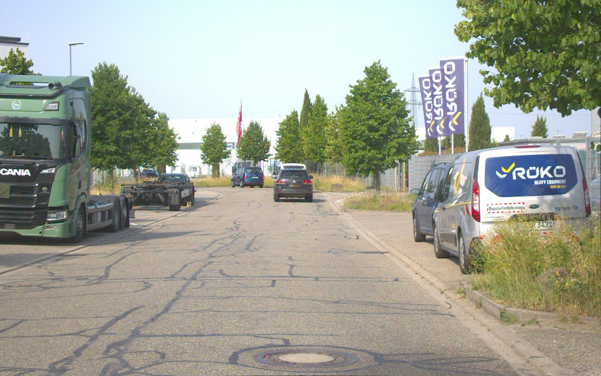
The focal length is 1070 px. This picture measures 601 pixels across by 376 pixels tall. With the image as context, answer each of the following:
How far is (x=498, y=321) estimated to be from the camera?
1064 centimetres

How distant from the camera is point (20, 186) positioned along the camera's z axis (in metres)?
23.4

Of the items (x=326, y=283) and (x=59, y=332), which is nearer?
(x=59, y=332)

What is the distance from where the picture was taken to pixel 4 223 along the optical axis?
77.2ft

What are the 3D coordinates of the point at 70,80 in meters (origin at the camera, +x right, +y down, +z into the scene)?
(-5.26, -2.38, 24.70)

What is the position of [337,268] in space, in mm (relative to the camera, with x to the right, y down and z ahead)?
(625, 1338, 17135)

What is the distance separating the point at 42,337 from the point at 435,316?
4.05 m

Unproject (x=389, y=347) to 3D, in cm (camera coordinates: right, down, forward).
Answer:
(79, 140, 928)

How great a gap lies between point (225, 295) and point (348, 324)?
110 inches

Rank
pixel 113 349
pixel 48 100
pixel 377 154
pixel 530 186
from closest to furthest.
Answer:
pixel 113 349 < pixel 530 186 < pixel 48 100 < pixel 377 154

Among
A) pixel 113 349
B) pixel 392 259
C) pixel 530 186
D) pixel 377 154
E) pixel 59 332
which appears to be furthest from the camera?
pixel 377 154

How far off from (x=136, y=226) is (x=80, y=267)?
540 inches

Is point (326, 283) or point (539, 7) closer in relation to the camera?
point (539, 7)

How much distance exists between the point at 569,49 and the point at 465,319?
2964 millimetres

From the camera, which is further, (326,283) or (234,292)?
(326,283)

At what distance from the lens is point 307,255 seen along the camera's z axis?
64.2 feet

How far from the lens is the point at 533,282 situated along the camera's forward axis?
1074cm

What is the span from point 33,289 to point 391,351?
7.03 metres

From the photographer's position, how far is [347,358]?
865 centimetres

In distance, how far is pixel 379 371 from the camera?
8179mm

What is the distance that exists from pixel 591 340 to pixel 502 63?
341cm

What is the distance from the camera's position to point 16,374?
801 centimetres

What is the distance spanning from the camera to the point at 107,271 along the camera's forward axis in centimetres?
1682
